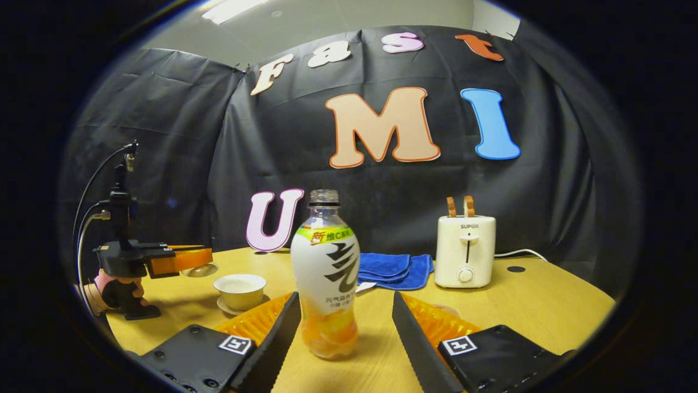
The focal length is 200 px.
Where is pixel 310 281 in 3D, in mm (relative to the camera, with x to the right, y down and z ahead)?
(-33, 80, 148)

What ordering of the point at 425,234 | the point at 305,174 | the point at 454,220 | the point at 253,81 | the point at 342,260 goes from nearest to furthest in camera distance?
the point at 342,260, the point at 454,220, the point at 425,234, the point at 305,174, the point at 253,81

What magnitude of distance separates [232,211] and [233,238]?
0.164 m

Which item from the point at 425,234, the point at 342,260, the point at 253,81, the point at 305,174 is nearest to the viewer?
the point at 342,260

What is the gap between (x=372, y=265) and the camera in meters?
0.444

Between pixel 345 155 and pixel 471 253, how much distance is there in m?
0.525

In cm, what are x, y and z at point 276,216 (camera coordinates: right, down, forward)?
(-31.1, 9.4, 80.2)

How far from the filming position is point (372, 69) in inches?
26.11

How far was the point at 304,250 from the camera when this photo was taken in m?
0.151

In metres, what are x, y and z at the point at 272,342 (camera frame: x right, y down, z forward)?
(-0.040, 0.083, 0.068)

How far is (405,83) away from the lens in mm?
612

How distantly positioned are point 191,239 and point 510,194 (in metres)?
1.498

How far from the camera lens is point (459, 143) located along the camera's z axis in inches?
21.09

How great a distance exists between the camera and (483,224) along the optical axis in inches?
12.14

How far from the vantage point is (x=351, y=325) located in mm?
164

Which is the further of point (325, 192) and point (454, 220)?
point (454, 220)

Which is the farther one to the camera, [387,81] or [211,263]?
[387,81]

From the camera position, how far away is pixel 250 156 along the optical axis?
2.880ft

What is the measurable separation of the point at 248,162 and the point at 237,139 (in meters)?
0.205

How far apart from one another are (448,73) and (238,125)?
1.084 metres

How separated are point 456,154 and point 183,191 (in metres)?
1.340

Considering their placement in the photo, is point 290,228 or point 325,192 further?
point 290,228

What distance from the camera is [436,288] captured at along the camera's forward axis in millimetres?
341
